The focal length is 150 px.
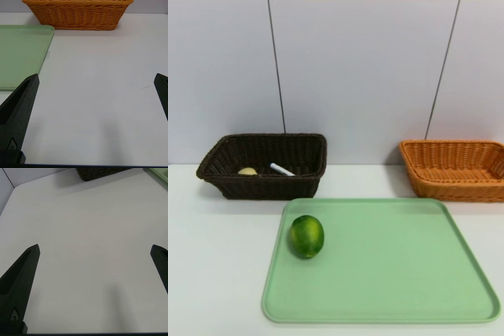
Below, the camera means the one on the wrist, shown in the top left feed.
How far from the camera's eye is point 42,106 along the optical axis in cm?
23.7

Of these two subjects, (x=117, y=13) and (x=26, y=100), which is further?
(x=117, y=13)

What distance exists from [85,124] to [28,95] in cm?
13.3

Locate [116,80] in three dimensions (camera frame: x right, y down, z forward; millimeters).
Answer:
(60, -7, 286)

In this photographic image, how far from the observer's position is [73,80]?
0.284m

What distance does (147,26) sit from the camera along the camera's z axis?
0.484m

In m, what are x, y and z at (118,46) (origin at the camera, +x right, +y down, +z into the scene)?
(0.087, -0.095, 0.384)

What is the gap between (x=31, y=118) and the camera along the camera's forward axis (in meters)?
0.220

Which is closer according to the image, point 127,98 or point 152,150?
point 152,150

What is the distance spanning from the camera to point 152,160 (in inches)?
7.01

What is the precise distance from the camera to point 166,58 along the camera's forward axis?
34.4 centimetres

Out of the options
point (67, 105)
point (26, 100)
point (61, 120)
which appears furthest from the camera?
point (67, 105)

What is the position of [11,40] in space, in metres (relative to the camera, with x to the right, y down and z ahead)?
(-0.191, -0.116, 0.399)

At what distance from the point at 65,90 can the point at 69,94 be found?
1.2 cm

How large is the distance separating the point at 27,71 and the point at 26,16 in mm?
349

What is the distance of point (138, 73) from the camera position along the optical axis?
301 mm

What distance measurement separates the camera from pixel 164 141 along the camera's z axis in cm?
19.6

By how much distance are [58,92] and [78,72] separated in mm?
64

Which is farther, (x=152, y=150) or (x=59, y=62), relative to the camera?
(x=59, y=62)

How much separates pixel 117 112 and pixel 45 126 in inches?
4.23

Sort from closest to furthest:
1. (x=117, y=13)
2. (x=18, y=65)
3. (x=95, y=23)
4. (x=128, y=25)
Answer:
(x=18, y=65), (x=117, y=13), (x=95, y=23), (x=128, y=25)

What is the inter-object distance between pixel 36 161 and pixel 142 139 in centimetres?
13.6

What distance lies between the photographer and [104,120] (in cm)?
21.9
